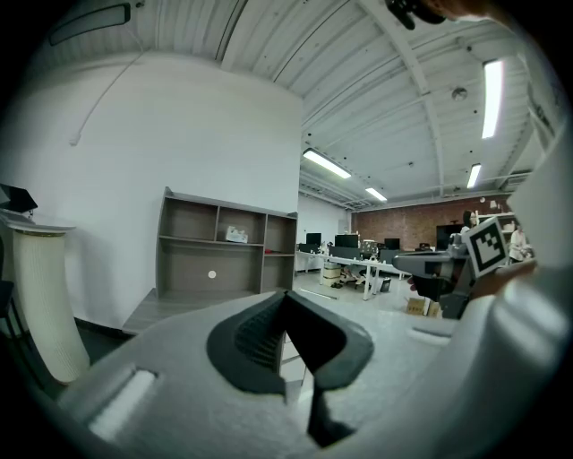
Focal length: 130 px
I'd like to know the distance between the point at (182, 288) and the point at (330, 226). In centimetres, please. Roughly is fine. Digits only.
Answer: 490
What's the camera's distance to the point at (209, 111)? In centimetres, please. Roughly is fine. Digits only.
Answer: 77
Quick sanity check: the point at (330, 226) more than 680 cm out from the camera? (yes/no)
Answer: no
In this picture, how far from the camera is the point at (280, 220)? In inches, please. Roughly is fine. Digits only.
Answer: 43
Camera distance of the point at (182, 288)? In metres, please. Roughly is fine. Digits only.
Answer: 0.68
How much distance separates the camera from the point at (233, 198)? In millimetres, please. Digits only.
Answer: 889
